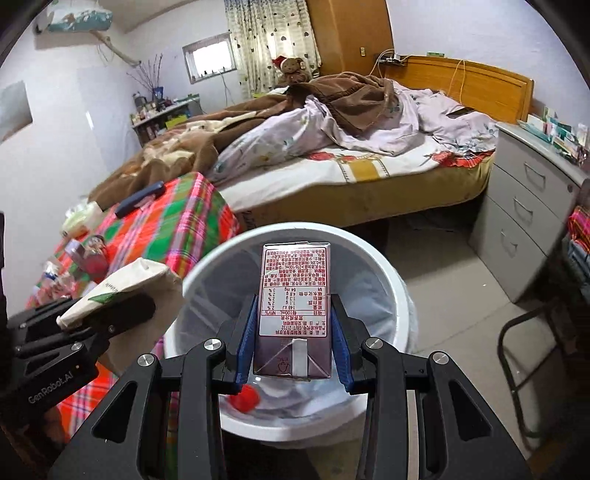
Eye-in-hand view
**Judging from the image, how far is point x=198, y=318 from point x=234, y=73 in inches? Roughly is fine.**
About 109in.

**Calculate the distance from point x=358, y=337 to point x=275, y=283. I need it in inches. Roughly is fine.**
About 2in.

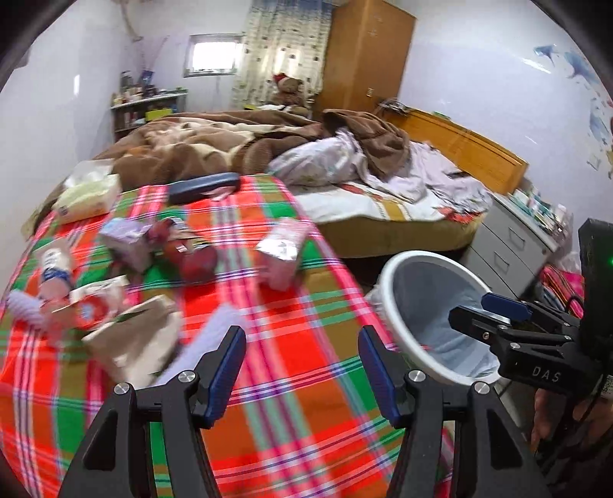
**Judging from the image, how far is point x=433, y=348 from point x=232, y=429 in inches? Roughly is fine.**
About 15in.

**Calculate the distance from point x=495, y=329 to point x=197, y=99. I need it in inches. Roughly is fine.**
About 111in.

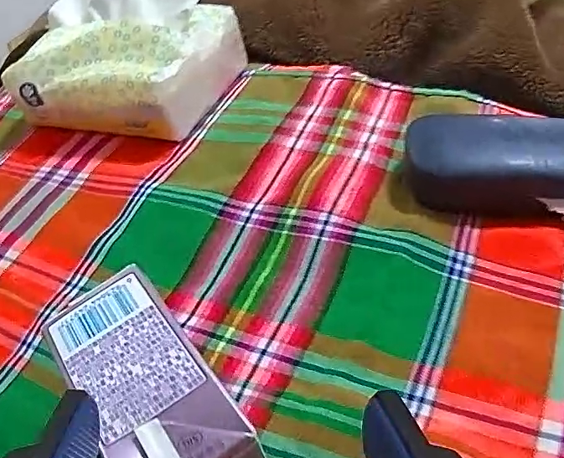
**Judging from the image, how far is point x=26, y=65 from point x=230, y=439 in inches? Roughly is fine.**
About 12in.

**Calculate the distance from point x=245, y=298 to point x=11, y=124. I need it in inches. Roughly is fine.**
About 10in.

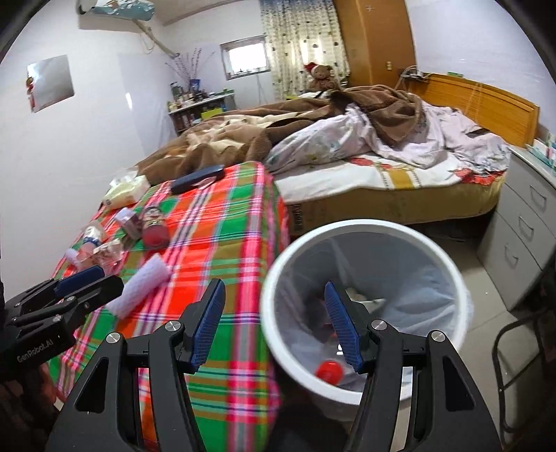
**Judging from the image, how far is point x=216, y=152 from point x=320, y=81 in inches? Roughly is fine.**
About 84in.

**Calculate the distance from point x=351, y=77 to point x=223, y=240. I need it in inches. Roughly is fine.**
About 101in.

